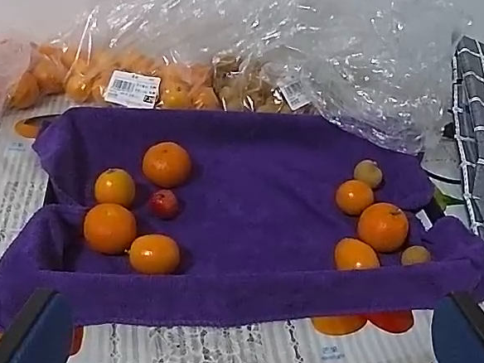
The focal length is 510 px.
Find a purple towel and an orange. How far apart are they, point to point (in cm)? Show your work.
Purple towel: pixel (258, 224), depth ~ 42.8 cm
Orange: pixel (106, 227), depth ~ 36.3 cm
Offset in the image plane ~ 11.3 cm
Depth offset = 42.8 - 36.3 = 6.5 cm
Distance = sqrt(offset in the image plane**2 + depth offset**2) = sqrt(11.3**2 + 6.5**2) = 13.0 cm
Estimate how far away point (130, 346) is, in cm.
31.9
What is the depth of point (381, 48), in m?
0.531
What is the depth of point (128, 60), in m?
0.549
